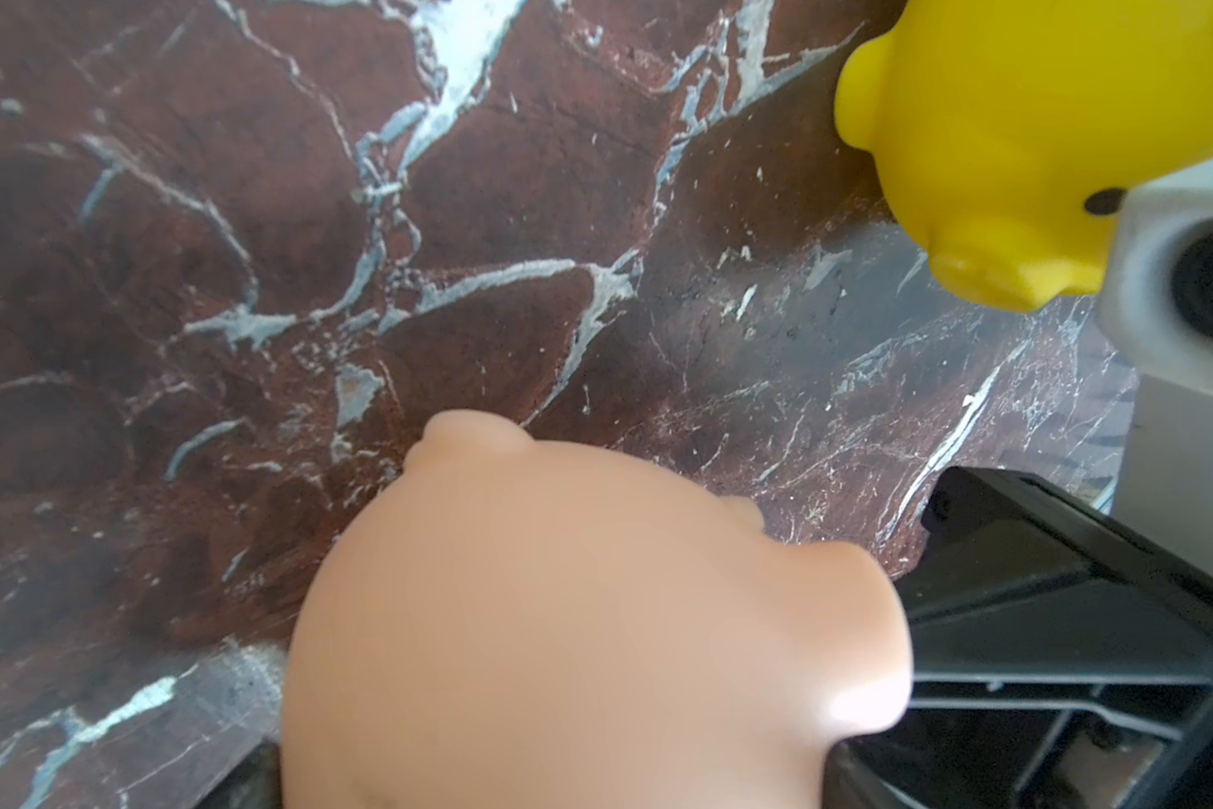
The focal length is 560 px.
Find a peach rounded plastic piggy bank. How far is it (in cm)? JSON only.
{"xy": [580, 683], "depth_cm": 7.3}
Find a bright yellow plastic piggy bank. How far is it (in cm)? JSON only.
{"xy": [1061, 75], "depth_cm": 12.2}
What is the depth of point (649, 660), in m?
0.074
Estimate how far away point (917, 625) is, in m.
0.112
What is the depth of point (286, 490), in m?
0.128
